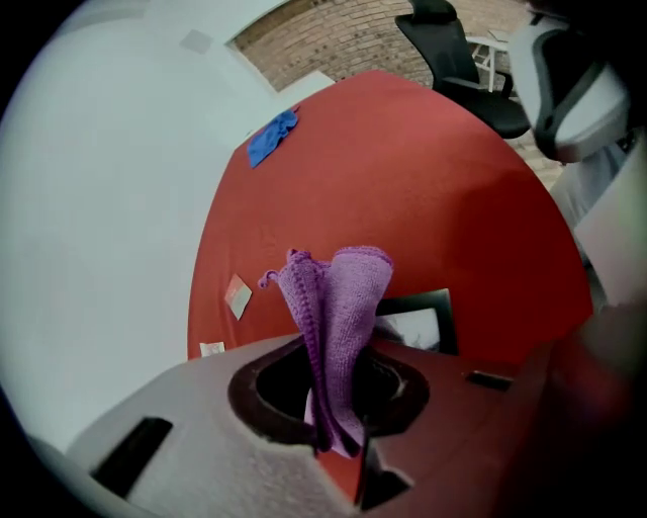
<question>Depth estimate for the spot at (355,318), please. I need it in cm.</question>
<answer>I'd estimate 7.4cm.</answer>
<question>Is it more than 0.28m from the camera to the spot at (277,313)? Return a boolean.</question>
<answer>False</answer>
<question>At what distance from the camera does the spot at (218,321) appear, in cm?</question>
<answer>The depth is 26.6cm.</answer>
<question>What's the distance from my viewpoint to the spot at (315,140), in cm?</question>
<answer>It's roughly 31.2cm from the lens.</answer>
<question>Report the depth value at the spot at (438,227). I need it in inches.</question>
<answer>Estimated at 5.7in.</answer>
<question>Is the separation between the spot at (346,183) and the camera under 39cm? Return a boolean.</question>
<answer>True</answer>
